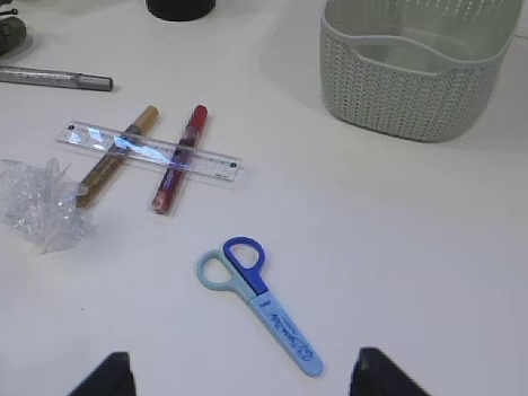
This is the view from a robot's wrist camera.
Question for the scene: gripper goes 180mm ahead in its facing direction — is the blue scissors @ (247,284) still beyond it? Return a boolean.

true

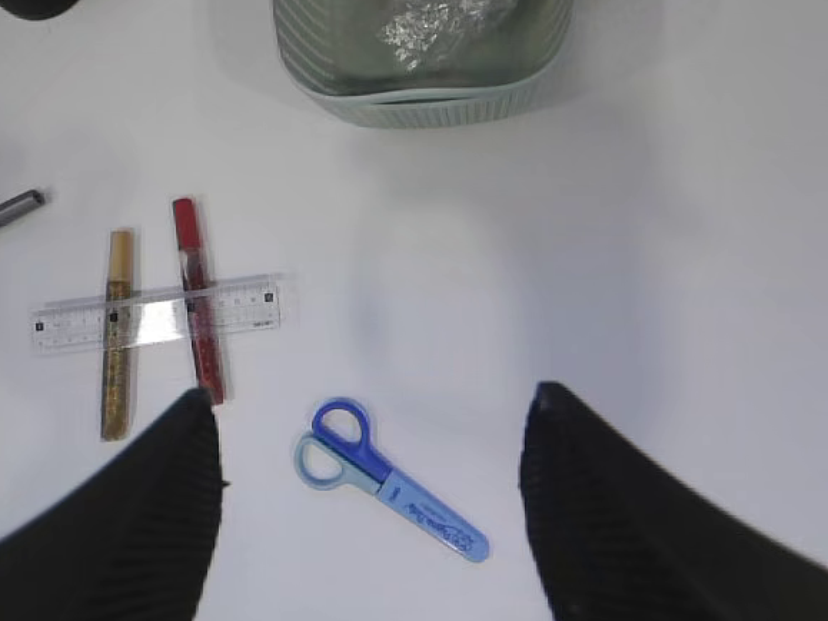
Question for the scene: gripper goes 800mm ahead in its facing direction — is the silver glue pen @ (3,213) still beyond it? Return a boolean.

false

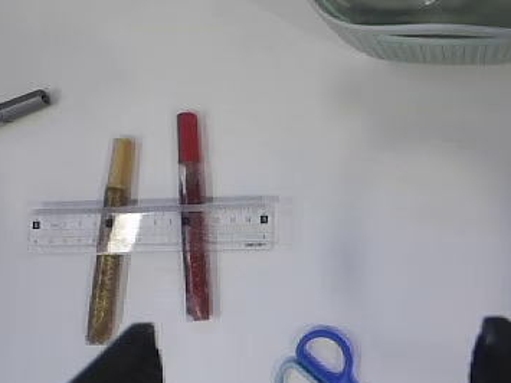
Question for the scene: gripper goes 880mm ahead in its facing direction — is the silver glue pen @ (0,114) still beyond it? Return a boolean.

false

